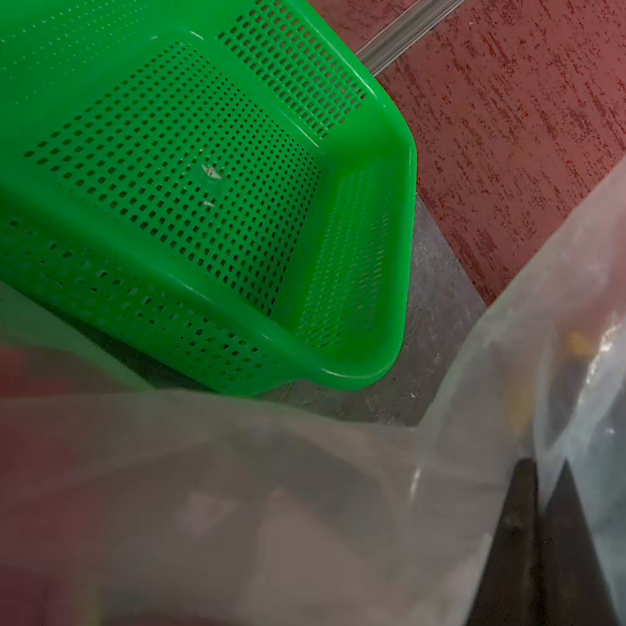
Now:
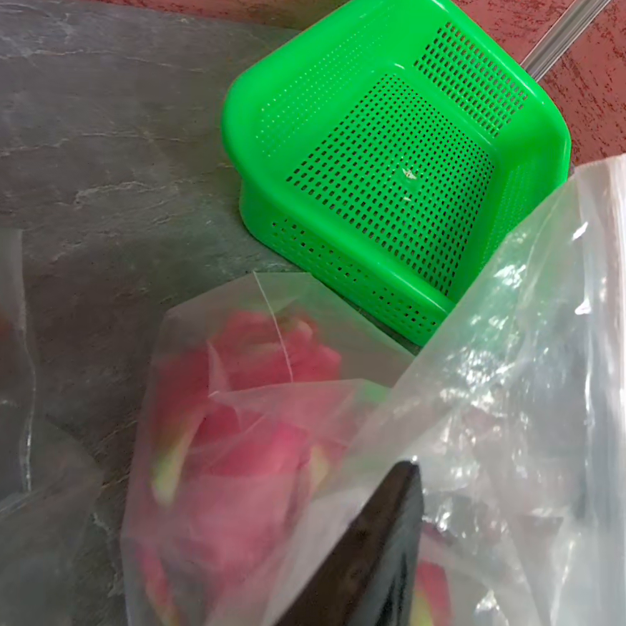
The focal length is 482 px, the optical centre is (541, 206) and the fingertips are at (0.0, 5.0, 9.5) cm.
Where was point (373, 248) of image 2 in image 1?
[170, 261]
